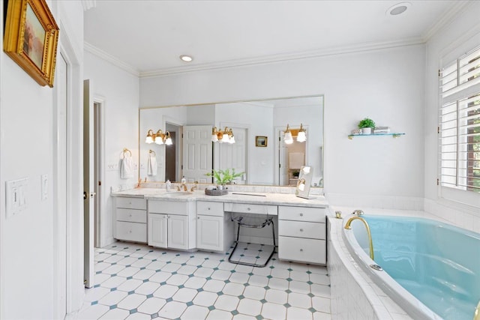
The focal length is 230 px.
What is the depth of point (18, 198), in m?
0.786
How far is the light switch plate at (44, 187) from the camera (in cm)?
106.0
